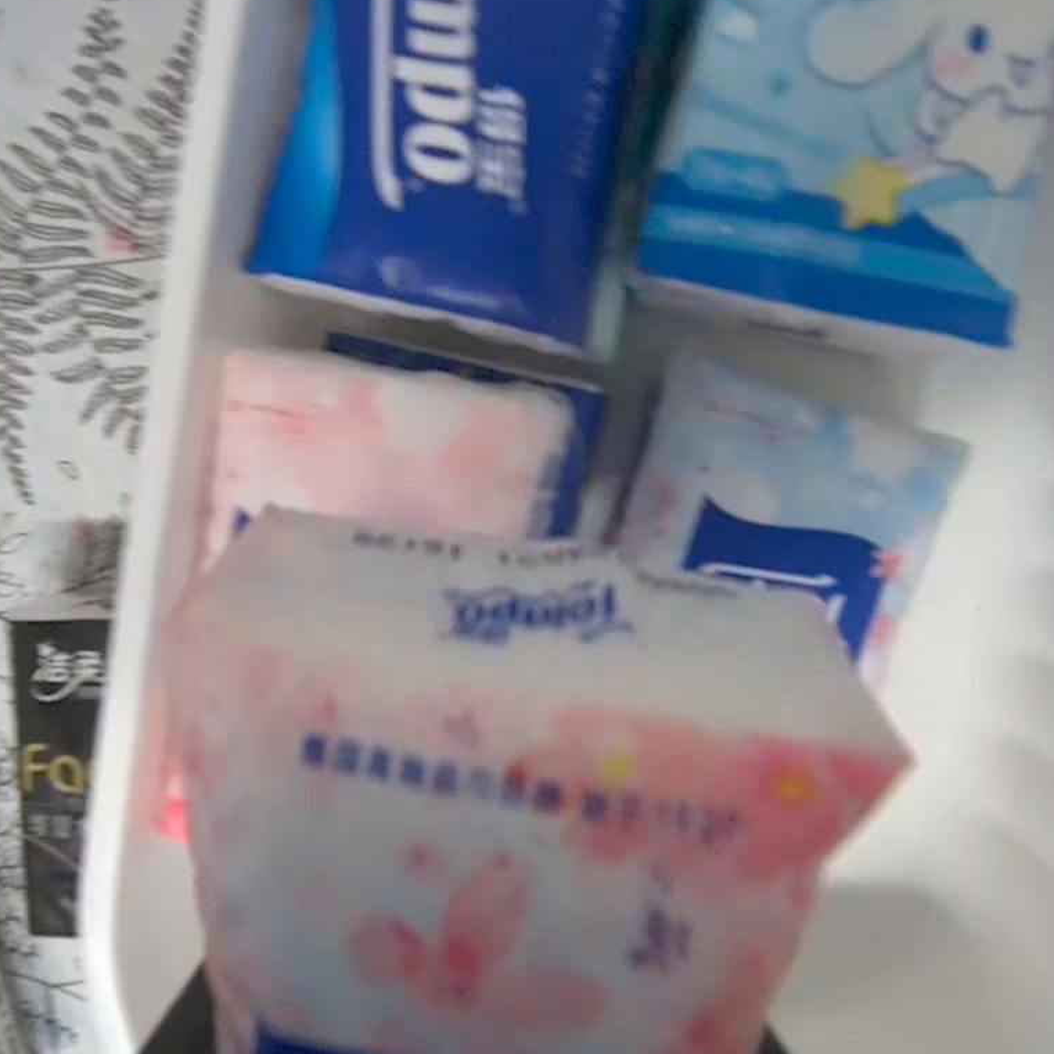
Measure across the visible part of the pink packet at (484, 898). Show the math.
Physical span ≈ 4.2 cm
Edges: (198, 898), (812, 898)
Span in pixels = 812 − 198 = 614 px
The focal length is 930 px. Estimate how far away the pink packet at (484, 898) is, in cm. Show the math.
Depth = focal length × physical span ÷ span in pixels = 930 × 4.2 ÷ 614 = 6.4 cm
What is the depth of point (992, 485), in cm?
17.9
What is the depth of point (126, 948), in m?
0.143
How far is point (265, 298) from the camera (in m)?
0.143
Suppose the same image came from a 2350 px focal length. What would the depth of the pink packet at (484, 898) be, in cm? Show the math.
Depth = focal length × physical span ÷ span in pixels = 2350 × 4.2 ÷ 614 = 16.1 cm
